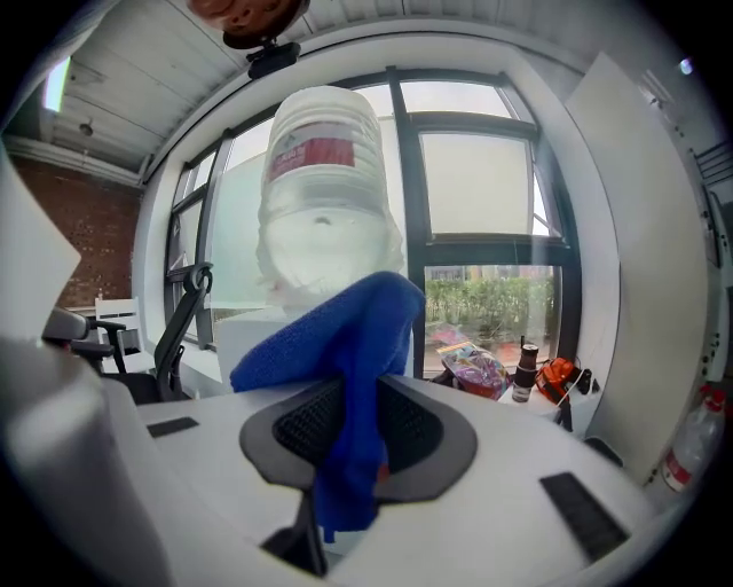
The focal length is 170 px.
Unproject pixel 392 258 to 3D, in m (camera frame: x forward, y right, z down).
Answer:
(0.299, 0.047, -0.055)

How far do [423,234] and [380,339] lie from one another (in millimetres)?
770

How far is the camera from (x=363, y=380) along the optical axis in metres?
0.094

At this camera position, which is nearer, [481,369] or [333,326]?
[333,326]

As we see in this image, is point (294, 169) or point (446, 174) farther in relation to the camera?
point (446, 174)

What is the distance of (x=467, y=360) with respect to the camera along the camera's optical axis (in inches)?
21.01

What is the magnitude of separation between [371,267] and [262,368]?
21.7 cm

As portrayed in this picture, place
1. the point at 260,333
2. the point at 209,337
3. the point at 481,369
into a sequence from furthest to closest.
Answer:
the point at 209,337
the point at 481,369
the point at 260,333

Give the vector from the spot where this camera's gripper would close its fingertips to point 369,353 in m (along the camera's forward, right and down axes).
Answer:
(-0.011, 0.009, -0.017)

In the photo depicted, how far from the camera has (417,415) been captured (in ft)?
0.208

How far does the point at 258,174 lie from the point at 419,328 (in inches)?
61.49

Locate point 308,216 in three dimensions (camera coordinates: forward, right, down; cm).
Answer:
(23.0, -8.1, -10.5)

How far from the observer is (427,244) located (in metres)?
0.761

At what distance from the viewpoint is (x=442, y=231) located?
0.797 metres

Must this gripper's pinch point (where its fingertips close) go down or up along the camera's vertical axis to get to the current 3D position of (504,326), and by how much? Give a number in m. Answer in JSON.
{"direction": "down", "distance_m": 0.145}

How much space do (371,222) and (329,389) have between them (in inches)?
9.22

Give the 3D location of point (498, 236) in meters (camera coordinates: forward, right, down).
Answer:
(0.685, 0.630, -0.251)

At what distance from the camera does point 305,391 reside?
0.072m

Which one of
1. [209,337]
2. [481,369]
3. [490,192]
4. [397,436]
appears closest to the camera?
[397,436]

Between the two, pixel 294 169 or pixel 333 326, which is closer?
pixel 333 326

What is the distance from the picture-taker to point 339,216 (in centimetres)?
23.1

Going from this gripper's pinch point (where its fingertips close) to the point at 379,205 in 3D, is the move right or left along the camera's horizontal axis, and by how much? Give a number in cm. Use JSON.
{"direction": "right", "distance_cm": 3.0}

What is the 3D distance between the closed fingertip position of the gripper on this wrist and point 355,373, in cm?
1.3

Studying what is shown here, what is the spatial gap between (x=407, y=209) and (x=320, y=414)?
859mm

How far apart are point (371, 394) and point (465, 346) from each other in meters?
0.641

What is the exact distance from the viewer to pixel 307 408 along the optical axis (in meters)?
0.064

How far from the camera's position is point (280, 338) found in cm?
8.8
